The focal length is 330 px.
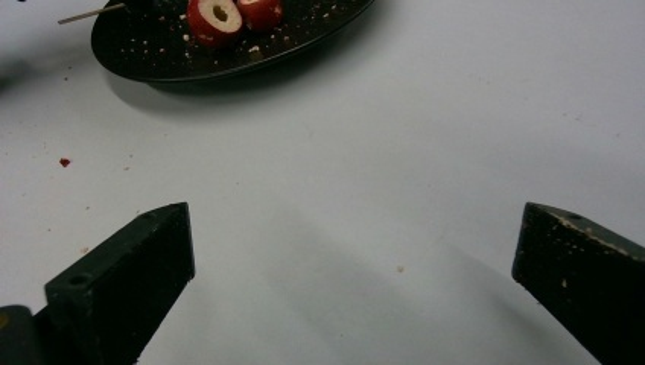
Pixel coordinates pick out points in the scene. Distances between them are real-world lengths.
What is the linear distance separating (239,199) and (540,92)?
0.484 feet

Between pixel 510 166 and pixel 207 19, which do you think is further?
pixel 207 19

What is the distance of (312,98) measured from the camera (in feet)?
0.586

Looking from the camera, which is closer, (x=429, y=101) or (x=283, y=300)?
(x=283, y=300)

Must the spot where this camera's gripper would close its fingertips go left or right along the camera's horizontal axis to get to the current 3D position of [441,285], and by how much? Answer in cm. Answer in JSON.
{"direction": "right", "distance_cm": 3.2}

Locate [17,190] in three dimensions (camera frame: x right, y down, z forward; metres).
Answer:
(-0.163, 0.005, 0.176)

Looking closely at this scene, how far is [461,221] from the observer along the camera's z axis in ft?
0.405

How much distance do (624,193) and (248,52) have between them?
0.605 feet

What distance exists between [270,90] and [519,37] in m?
0.140

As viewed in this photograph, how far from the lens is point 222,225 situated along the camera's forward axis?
14.1 centimetres

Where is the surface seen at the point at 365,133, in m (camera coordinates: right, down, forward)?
(0.021, -0.023, 0.157)

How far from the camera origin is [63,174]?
0.584 feet

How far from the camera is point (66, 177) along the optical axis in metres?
0.176

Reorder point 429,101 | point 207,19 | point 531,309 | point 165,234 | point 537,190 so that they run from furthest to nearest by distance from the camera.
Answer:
1. point 207,19
2. point 429,101
3. point 537,190
4. point 531,309
5. point 165,234

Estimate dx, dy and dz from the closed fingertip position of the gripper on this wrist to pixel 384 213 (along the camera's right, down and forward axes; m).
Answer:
(0.016, 0.006, 0.019)

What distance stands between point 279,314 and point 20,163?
18.5 centimetres

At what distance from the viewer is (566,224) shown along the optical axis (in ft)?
0.232

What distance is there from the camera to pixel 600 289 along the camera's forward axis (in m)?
0.065

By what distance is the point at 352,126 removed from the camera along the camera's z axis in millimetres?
161

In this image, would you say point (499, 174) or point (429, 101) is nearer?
point (499, 174)

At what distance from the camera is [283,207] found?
5.55 inches

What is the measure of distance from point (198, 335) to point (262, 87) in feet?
0.436

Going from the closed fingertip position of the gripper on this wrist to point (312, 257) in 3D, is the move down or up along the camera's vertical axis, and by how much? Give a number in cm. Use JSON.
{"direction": "down", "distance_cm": 2.2}

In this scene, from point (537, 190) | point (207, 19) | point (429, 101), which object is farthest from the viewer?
point (207, 19)

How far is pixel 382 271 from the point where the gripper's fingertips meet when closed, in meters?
0.029

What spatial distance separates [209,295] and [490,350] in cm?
9.7

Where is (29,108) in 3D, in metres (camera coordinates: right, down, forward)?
(-0.198, -0.050, 0.223)
